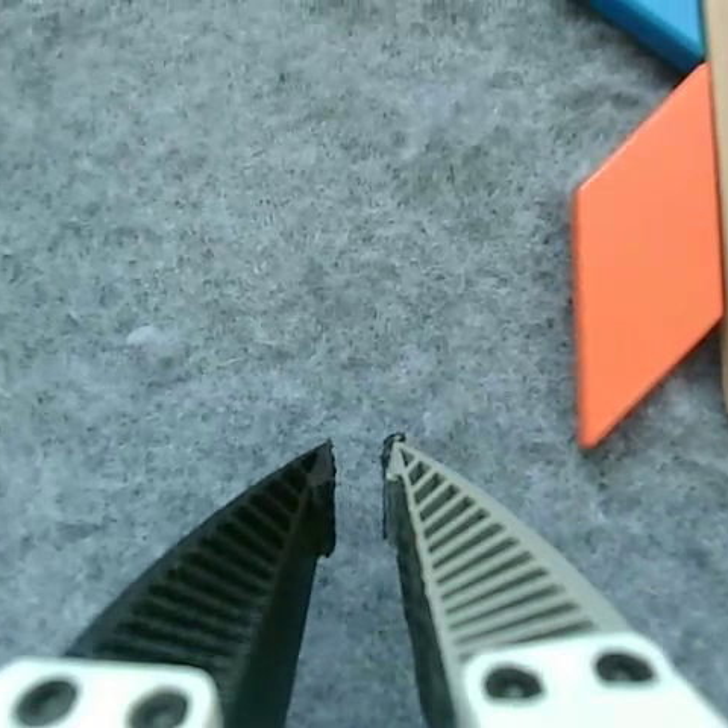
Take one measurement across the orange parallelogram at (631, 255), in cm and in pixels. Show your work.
Actual size ≈ 2.6 cm
Endpoints: (573, 257), (720, 253)
Apparent size = sqrt((720 - 573)^2 + (257 - 253)^2) = 147 px
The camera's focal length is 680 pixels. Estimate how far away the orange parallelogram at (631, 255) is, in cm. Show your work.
Depth = focal length * actual size / apparent size = 680 * 2.6 / 147 = 12.0 cm
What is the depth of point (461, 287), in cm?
14.1
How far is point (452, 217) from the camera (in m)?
0.14
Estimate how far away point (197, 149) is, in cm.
15.4
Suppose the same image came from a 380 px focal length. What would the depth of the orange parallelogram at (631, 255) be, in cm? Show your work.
Depth = focal length * actual size / apparent size = 380 * 2.6 / 147 = 6.7 cm
